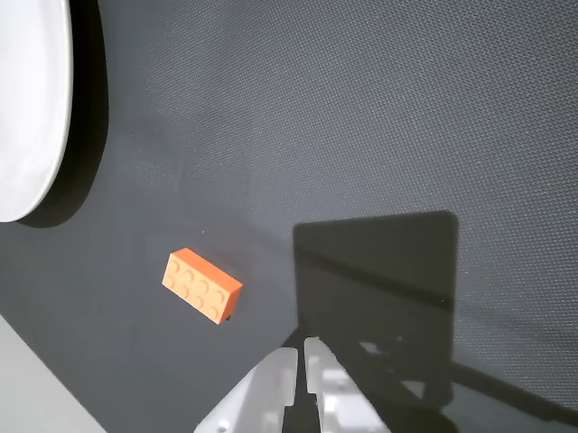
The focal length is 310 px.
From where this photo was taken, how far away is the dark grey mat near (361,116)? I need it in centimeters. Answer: 9.9 centimeters
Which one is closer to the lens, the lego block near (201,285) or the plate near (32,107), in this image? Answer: the lego block
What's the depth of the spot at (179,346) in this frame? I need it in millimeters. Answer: 164 millimeters
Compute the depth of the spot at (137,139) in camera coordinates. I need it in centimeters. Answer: 15.1 centimeters
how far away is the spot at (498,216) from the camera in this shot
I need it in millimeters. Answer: 86 millimeters
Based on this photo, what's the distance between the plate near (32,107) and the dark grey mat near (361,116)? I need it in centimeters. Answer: 18.1 centimeters
